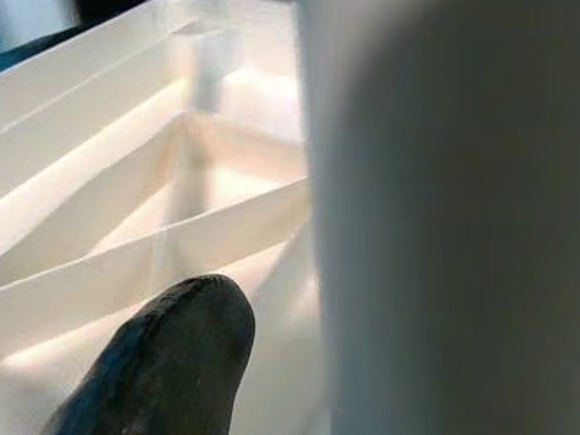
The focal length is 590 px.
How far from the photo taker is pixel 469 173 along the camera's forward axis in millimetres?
73

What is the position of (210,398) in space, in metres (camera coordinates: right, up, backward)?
(-0.010, -0.023, -0.077)

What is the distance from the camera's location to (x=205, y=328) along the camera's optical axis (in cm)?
8.0

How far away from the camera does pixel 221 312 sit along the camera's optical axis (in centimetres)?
8.5

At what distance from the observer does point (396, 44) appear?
9.4 centimetres

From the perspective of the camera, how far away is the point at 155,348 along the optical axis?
0.230 feet

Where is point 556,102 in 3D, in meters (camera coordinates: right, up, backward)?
(0.031, 0.013, -0.065)

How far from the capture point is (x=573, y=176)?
66 millimetres

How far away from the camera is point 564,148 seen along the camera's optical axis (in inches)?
2.61

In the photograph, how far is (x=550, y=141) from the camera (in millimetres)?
67

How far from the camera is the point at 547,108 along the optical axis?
0.07m
